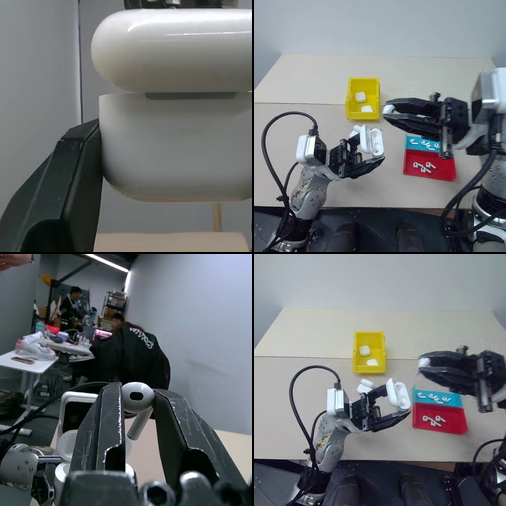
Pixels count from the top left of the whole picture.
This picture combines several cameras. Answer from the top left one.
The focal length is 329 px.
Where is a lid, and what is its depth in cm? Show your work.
Location: (192, 48)
Endpoints: (191, 8), (192, 92)
Apparent size = √((192 − 191)² + (92 − 8)²) = 84 px
Actual size ≈ 2.0 cm
Distance = focal length × actual size / apparent size = 329 × 2.0 / 84 = 7.8 cm
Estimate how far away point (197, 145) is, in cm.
8.7
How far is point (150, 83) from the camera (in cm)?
7.9
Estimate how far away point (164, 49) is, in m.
0.075
